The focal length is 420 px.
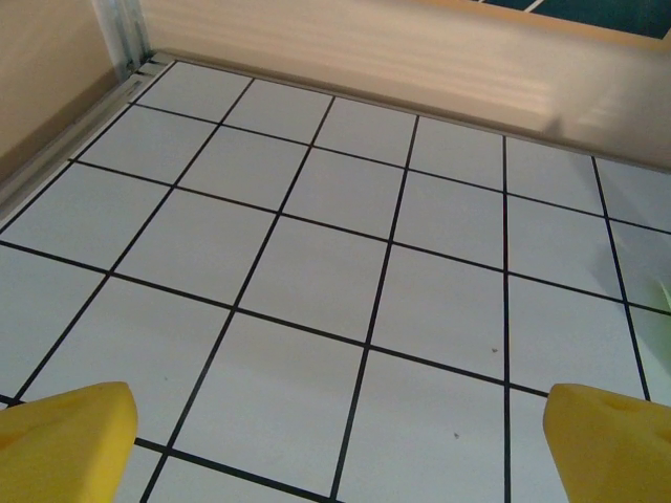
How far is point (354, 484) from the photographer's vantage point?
23.8cm

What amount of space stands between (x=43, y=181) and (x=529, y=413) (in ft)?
1.41

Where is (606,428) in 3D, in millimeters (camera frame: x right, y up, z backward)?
(50, -32, -75)

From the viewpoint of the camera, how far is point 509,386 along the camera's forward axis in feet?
0.93

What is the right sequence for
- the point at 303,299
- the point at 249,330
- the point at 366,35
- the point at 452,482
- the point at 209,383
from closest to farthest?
1. the point at 452,482
2. the point at 209,383
3. the point at 249,330
4. the point at 303,299
5. the point at 366,35

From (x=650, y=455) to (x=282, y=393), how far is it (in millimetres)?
225

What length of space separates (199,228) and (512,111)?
375 mm

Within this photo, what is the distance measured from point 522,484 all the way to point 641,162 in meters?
0.42

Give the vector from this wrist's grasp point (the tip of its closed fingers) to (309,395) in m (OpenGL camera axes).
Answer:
(-0.017, -0.057, -0.174)

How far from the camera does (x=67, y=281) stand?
0.989 ft

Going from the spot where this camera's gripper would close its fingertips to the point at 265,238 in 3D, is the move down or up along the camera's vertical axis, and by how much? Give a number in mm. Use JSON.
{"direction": "up", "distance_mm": 47}

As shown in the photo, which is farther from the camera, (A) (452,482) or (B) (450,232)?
(B) (450,232)

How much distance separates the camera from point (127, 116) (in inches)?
16.75

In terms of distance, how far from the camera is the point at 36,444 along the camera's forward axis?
65 mm

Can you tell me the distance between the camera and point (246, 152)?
0.41m

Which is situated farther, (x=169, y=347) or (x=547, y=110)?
(x=547, y=110)

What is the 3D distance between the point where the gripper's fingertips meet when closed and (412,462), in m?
0.18

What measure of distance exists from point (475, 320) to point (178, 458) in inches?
8.74

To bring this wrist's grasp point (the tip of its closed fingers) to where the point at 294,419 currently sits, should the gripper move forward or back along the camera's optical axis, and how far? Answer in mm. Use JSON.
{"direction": "forward", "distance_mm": 163}

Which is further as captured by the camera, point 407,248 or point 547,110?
point 547,110

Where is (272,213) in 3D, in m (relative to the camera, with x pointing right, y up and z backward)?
(-0.054, 0.035, -0.362)

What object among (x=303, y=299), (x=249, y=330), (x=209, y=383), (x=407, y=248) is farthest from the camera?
(x=407, y=248)

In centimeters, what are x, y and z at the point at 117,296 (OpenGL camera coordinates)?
(-15.6, -3.0, -29.8)

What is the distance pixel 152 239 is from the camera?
33.2 centimetres

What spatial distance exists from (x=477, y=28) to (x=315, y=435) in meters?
0.42

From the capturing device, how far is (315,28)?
46.7cm

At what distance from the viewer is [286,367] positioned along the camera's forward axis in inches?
10.92
